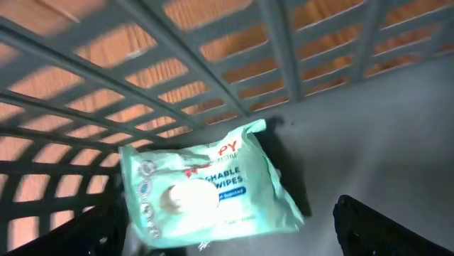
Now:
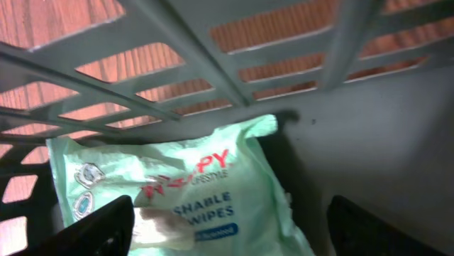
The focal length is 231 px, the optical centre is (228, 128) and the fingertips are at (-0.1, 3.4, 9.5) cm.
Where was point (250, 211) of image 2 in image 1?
[253, 178]
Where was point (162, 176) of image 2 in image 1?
[195, 164]
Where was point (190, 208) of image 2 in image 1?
[215, 177]
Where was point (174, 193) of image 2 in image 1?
[204, 171]
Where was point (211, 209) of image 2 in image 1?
[228, 178]
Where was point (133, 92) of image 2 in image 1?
[179, 108]
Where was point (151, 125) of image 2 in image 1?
[186, 134]
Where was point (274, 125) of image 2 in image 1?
[264, 124]
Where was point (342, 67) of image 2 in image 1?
[297, 87]
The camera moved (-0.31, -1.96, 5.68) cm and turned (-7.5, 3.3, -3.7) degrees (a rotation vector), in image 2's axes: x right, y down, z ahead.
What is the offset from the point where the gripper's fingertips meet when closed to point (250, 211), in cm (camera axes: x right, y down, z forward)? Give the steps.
Same point in image 1: (253, 178)
Lens distortion: small
With the camera's turn undone = (253, 178) rotated by (7.5, -3.3, 3.7) degrees = (237, 148)
Shift in y = 148 − 211 = -63 px
Pixels from centre = 148 − 128 = 20 px
Depth = (focal length × move down − pixels from centre × move ahead) / shift = (231 × (-1.96) − 20 × 5.68) / (-63) = (-452.76 − 113.6) / (-63) = -566.36 / (-63) = 9.0 cm
Right of the camera = (x − centre x) × depth / focal length = (250 − 228) × 9.0 / 231 = 0.9 cm
Down from the camera = (y − centre y) × depth / focal length = (211 − 128) × 9.0 / 231 = 3.2 cm
From the fingertips = (right, down, depth) − fingertips = (0.9, 3.2, 9.0) − (-0.1, 3.4, 9.5) = (1.0, -0.2, -0.5) cm
Between the fingers? yes
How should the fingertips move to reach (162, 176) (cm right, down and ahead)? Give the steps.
Same point in image 1: (195, 164)
Lens distortion: small
With the camera's turn undone = (195, 164) rotated by (7.5, -3.3, 3.7) degrees = (180, 131)
Shift in y = 131 − 176 = -45 px
Pixels from centre = 131 − 128 = 3 px
Depth = (focal length × move down − pixels from centre × move ahead) / shift = (231 × (-1.96) − 3 × 5.68) / (-45) = (-452.76 − 17.04) / (-45) = -469.8 / (-45) = 10.4 cm
Right of the camera = (x − centre x) × depth / focal length = (162 − 228) × 10.4 / 231 = -3.0 cm
Down from the camera = (y − centre y) × depth / focal length = (176 − 128) × 10.4 / 231 = 2.2 cm
From the fingertips = (right, down, depth) − fingertips = (-3.0, 2.2, 10.4) − (-0.1, 3.4, 9.5) = (-2.9, -1.2, 0.9) cm
Between the fingers? maybe
